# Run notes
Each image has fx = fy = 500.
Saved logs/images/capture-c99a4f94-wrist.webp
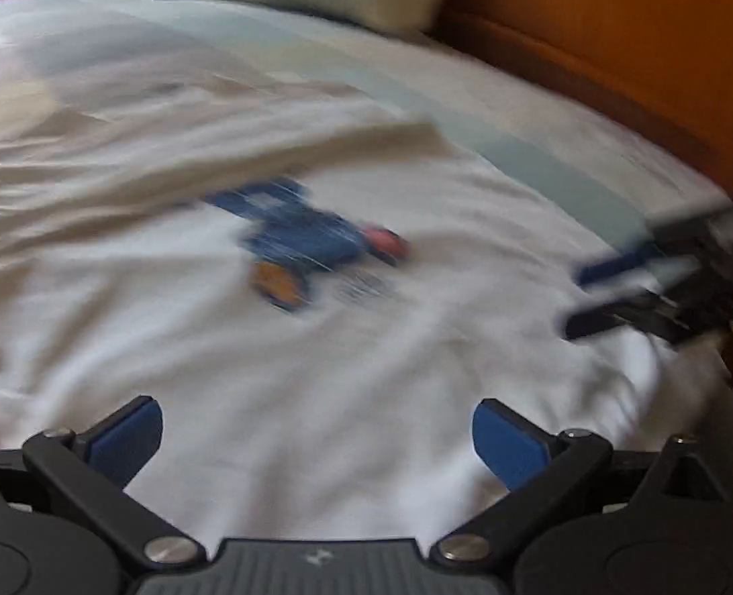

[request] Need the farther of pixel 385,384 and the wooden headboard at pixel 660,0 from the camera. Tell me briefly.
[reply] Farther: the wooden headboard at pixel 660,0
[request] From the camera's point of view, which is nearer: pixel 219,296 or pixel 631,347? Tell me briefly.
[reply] The nearer one is pixel 219,296.
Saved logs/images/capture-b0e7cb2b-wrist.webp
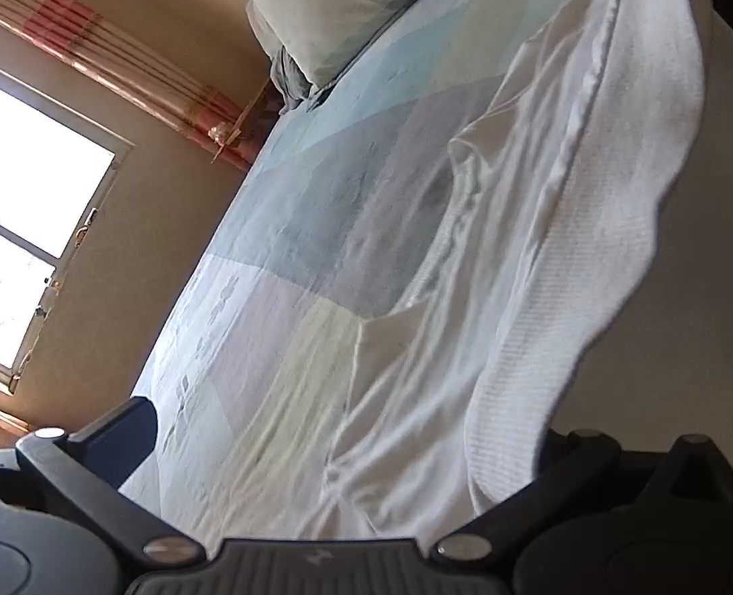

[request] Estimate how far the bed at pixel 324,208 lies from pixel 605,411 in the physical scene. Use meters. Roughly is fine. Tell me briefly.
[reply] My estimate is 0.47 meters.
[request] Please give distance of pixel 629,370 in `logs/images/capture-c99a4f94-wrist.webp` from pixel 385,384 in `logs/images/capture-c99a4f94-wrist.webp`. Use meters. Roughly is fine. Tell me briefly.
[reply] Looks like 0.16 meters.
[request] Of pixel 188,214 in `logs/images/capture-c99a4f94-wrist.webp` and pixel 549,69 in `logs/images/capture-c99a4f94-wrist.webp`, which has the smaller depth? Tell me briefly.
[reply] Going with pixel 188,214 in `logs/images/capture-c99a4f94-wrist.webp`.
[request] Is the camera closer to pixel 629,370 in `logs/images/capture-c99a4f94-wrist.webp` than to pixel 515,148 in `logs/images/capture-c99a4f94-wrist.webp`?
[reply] Yes.
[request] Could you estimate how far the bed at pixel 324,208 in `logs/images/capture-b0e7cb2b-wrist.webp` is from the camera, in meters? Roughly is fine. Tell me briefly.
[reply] Roughly 0.60 meters from the viewpoint.
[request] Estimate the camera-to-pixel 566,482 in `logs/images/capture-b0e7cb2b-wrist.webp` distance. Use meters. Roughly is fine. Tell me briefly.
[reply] Roughly 0.08 meters.
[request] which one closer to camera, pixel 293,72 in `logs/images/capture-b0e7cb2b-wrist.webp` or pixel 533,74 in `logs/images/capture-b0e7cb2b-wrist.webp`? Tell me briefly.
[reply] Pretty sure it's pixel 533,74 in `logs/images/capture-b0e7cb2b-wrist.webp`.
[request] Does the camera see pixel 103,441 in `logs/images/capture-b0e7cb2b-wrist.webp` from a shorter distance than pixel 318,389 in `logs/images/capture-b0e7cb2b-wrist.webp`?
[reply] Yes.
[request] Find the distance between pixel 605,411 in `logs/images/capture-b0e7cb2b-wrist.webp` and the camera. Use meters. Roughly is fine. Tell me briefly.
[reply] I'd estimate 0.18 meters.
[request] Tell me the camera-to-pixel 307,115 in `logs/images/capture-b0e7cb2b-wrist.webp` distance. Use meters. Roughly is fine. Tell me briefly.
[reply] It's roughly 1.07 meters from the lens.
